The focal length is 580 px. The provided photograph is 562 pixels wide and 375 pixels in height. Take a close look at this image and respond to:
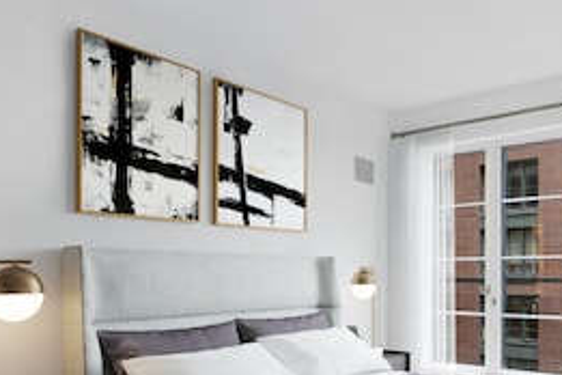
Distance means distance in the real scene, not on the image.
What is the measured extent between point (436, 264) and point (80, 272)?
3.27 m

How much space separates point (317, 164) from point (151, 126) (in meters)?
1.64

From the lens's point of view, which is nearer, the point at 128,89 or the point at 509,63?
the point at 128,89

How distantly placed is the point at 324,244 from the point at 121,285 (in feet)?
6.60

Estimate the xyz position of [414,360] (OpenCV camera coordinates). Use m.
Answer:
(1.19, 1.56, 4.94)

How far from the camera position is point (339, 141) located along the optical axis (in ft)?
16.3

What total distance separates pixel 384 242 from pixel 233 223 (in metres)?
1.95

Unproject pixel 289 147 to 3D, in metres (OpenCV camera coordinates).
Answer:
(0.07, -0.26, 4.38)

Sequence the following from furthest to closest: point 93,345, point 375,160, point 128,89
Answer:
point 375,160 → point 128,89 → point 93,345

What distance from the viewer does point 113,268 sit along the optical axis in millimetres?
3035

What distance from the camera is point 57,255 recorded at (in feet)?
9.82

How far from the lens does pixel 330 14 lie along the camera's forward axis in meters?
3.59

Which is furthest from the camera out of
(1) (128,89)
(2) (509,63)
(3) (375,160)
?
(3) (375,160)

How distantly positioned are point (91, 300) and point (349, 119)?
2.94 meters

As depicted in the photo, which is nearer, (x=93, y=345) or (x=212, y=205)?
(x=93, y=345)

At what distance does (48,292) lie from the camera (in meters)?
2.94

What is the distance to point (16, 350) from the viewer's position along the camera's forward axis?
2781mm

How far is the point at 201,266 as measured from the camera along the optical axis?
11.5 ft

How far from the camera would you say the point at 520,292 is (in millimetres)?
4740

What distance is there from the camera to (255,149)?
13.5 feet

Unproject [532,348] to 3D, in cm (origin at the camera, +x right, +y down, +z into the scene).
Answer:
(210, 135, 461)

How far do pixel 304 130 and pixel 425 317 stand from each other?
1987 millimetres

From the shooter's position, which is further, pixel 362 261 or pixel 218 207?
pixel 362 261
